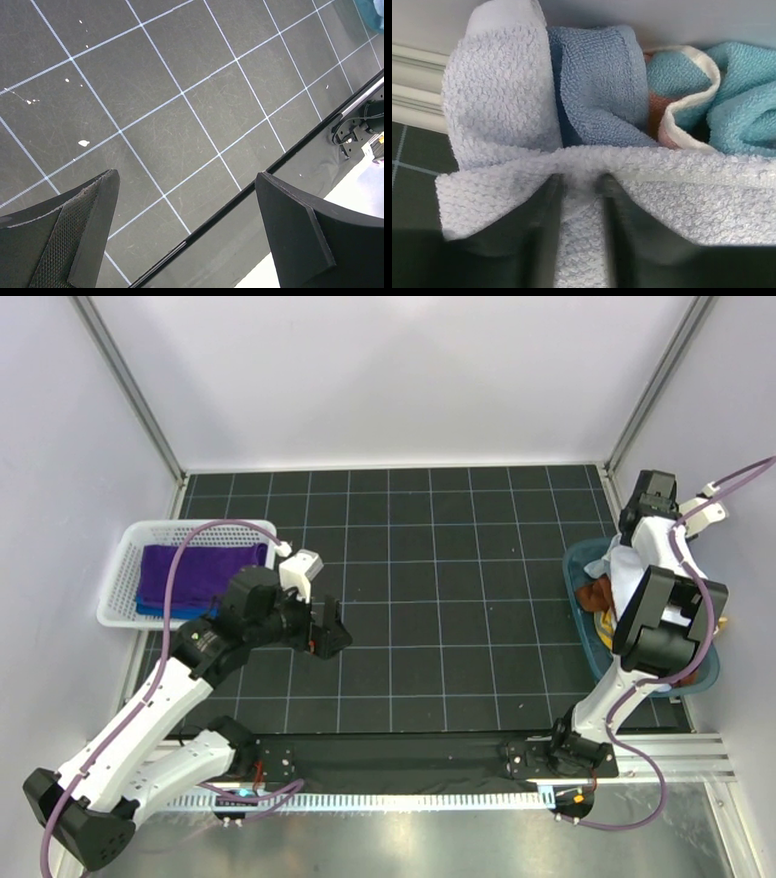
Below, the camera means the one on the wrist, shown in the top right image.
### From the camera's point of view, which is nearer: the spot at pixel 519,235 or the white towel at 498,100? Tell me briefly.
Should be the spot at pixel 519,235.

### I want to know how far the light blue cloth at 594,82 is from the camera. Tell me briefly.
Depth: 0.148 m.

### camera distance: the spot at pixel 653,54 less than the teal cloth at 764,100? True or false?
False.

